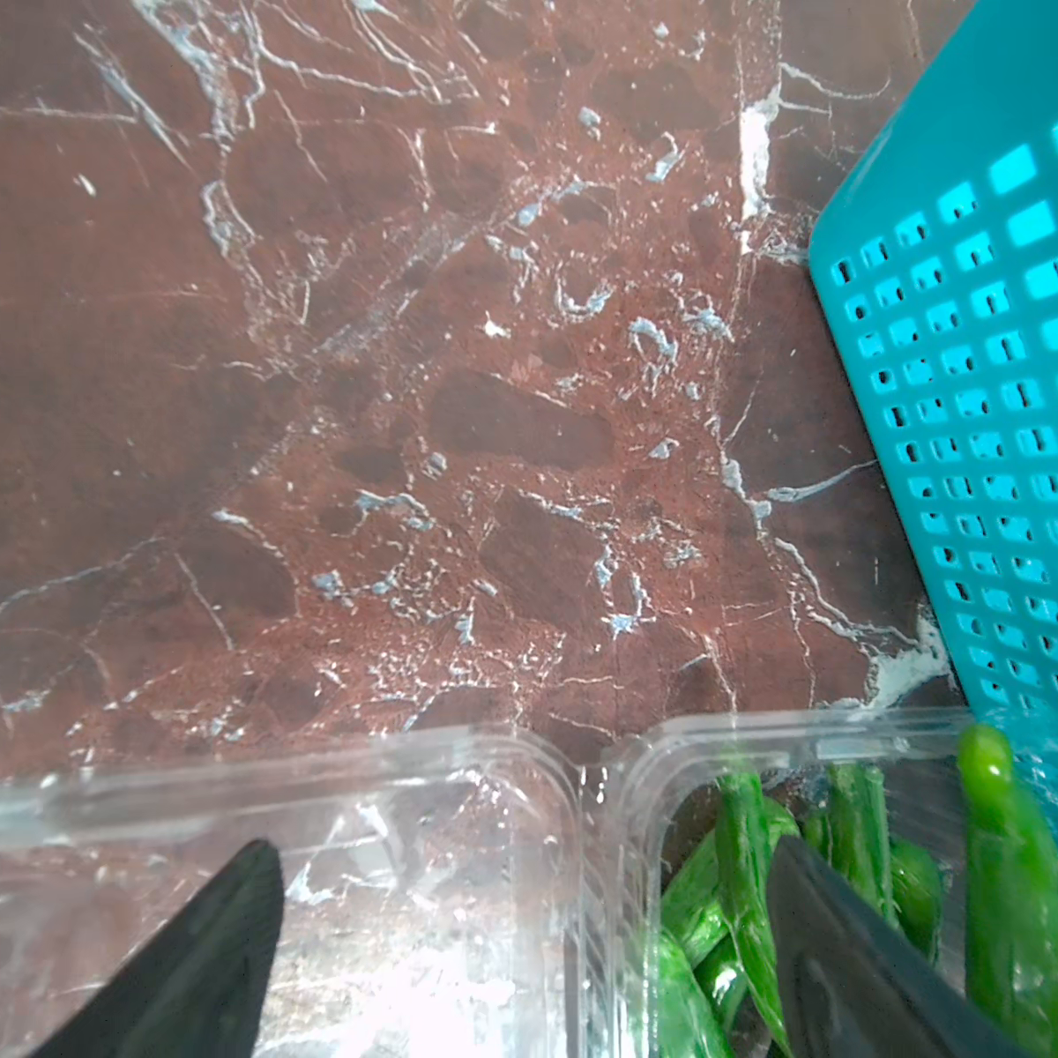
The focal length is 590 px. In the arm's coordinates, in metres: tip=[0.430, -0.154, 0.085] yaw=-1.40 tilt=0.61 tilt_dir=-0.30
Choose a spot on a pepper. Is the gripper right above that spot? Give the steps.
Pepper: at (1019, 938)
Where the gripper would land: (447, 745)
Offset right in the image ≈ 0.115 m
Offset up in the image ≈ -0.031 m
Image right, in the arm's axes = (cos(yaw), sin(yaw)) = (cos(-1.40), sin(-1.40)) = (0.170, -0.985)
Image up, in the arm's axes = (-sin(yaw), cos(yaw)) = (0.985, 0.170)
Move = offset right · image right + offset up · image up = 0.115 · (0.170, -0.985) + (-0.031) · (0.985, 0.170) = (-0.011, -0.119) m
Goal = tip + move = (0.430, -0.154) + (-0.011, -0.119) = (0.419, -0.273) m
Distance to move = √((-0.011)² + (-0.119)²) = 0.120 m
Lined up (within 0.02 m)? 0.120 ≥ 0.02, so no
